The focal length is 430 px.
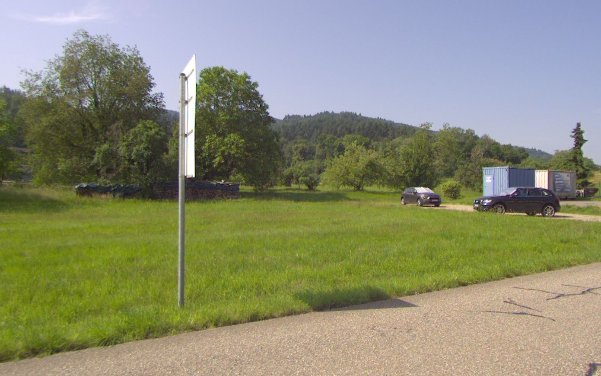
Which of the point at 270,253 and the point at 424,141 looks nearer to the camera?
the point at 270,253

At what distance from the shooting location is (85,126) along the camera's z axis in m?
39.1

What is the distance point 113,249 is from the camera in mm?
9854

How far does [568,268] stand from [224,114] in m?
33.8

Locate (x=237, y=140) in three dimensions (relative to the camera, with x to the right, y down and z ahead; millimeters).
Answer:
(-6571, -4691, 44002)

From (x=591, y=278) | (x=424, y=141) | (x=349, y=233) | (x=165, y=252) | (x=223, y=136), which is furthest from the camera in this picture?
(x=424, y=141)

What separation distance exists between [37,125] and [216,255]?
36412 mm

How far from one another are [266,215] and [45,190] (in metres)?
19.9

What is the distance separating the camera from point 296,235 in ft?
42.1

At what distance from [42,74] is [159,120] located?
11.1 m

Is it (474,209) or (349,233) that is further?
(474,209)

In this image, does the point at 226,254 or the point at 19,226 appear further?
the point at 19,226

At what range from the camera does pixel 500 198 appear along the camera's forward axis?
79.1ft

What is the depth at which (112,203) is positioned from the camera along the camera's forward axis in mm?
27623

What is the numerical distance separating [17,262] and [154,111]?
37.6 m

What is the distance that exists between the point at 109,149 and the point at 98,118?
702 cm

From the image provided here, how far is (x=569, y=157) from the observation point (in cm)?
4978

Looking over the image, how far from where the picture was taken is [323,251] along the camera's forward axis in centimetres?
1000

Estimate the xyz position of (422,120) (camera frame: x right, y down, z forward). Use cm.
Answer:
(1729, -918, 6033)

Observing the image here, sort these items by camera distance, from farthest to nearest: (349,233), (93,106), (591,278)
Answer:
(93,106) → (349,233) → (591,278)

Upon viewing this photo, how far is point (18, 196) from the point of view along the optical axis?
29.1 meters

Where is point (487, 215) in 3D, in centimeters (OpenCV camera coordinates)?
(855, 121, 1963)

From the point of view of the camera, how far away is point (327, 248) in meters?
10.6
